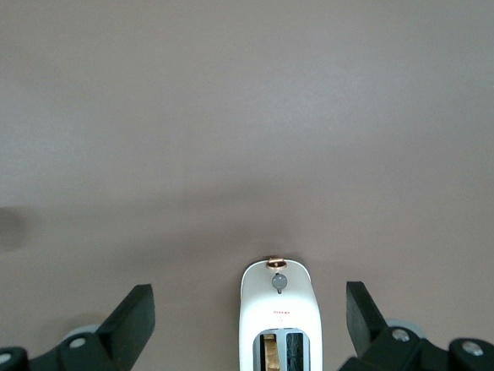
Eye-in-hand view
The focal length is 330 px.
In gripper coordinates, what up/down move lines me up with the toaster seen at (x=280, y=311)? Down 20 centimeters
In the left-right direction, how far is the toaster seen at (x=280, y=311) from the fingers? Right 3 centimeters
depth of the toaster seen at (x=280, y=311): 51 centimeters
